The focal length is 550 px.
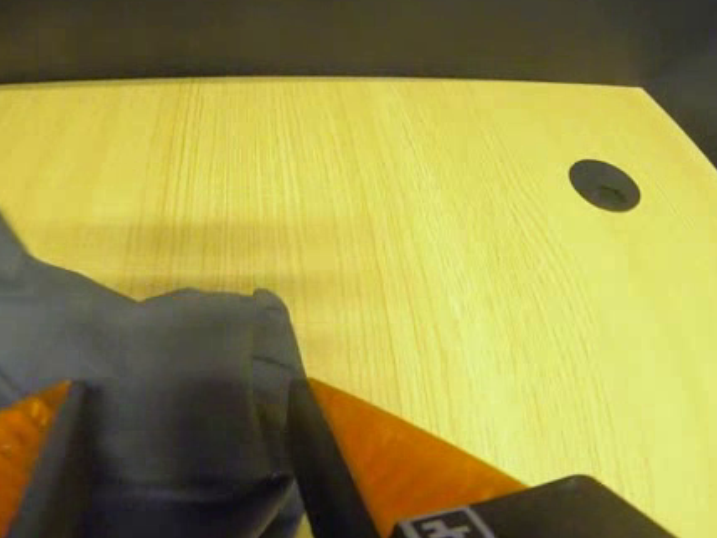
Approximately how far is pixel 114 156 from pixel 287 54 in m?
0.15

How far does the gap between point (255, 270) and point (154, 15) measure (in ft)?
0.65

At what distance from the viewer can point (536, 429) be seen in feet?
0.73

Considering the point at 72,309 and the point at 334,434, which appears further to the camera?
the point at 72,309

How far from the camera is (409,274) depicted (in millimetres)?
269

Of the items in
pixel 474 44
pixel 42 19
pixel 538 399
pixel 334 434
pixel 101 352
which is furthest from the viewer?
pixel 474 44

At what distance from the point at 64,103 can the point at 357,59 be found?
21.6 cm

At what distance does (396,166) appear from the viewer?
12.63 inches

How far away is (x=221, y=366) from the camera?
20.5cm

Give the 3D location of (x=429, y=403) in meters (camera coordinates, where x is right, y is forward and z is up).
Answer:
(0.033, 0.225, -0.065)

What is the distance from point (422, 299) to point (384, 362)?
0.142 feet

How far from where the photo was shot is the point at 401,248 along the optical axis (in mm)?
279

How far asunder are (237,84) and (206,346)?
0.766ft

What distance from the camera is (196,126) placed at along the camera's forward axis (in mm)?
319

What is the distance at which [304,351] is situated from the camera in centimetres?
23.2

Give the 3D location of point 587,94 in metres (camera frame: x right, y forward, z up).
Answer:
(0.206, 0.411, 0.149)

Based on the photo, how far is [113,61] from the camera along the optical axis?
31.6 centimetres

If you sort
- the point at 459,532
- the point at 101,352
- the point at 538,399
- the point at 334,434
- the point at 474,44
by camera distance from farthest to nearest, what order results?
the point at 474,44 → the point at 538,399 → the point at 101,352 → the point at 334,434 → the point at 459,532

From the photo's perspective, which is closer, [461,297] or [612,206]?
[461,297]

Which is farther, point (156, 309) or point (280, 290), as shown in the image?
point (280, 290)

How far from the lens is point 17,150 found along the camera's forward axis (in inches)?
11.06

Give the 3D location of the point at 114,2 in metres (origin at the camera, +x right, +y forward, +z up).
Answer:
(-0.143, 0.267, 0.186)

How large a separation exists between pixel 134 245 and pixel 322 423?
0.17m
